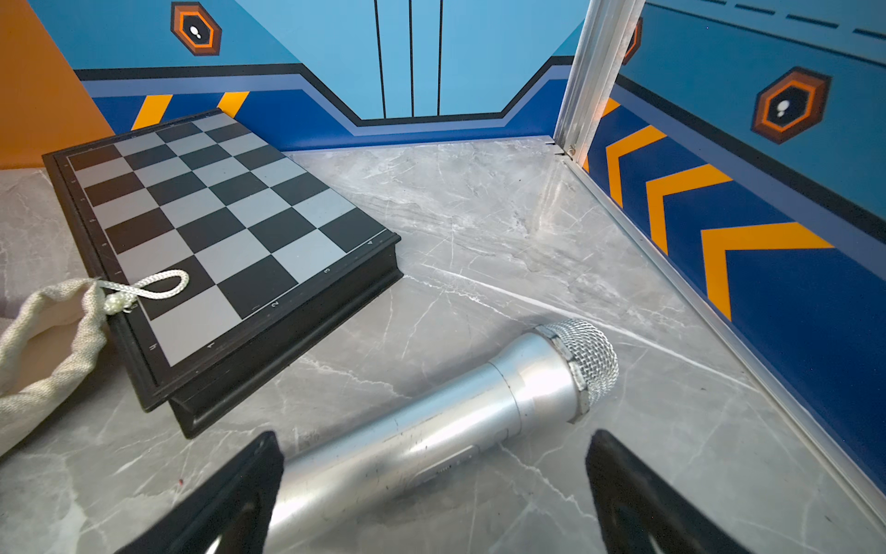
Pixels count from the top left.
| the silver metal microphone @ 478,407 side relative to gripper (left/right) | Right |
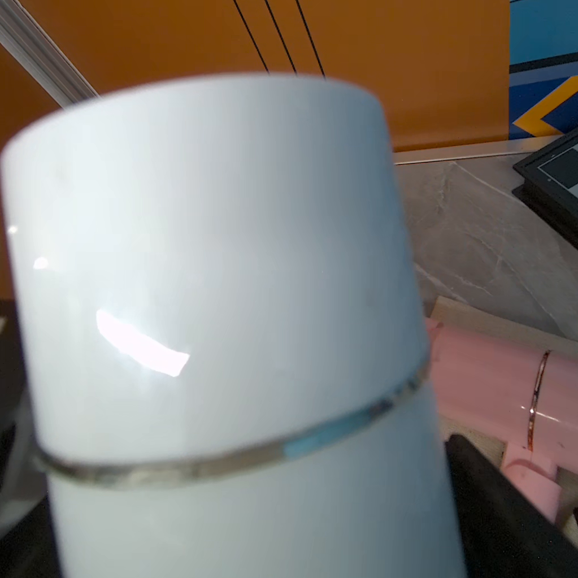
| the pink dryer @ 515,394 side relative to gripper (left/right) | Right |
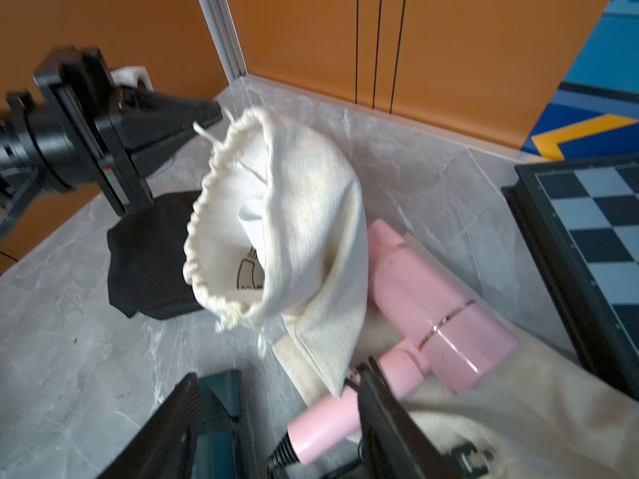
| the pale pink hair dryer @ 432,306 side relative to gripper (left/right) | Right |
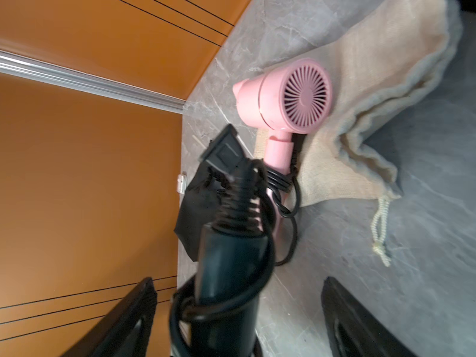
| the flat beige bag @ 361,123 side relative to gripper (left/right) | Right |
